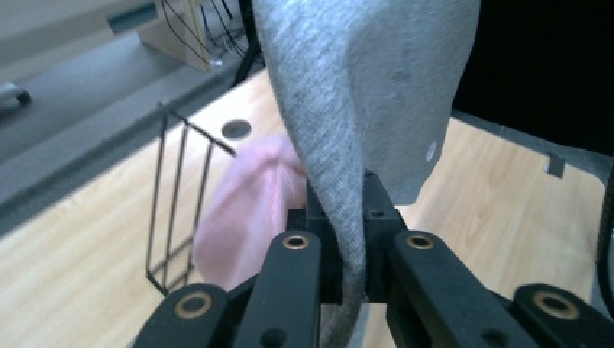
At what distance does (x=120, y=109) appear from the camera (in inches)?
57.88

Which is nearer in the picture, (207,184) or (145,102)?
(207,184)

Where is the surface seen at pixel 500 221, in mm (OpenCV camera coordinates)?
(254, 62, 412)

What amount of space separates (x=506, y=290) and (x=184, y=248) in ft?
1.239

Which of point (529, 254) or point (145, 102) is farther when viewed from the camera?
point (145, 102)

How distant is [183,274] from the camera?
0.359 m

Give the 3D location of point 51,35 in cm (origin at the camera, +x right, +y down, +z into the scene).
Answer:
(-89.6, -48.5, 109.1)

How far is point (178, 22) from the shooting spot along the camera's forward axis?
1491 mm

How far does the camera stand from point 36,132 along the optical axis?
4.437 ft

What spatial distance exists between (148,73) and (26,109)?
559 millimetres

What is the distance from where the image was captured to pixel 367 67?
0.308ft

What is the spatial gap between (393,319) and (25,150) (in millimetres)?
1698

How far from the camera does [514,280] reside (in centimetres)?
36.1

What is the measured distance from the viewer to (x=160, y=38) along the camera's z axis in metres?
1.729

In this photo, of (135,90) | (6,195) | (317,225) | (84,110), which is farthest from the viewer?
(135,90)

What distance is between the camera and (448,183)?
1.484 ft

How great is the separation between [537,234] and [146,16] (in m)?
1.548
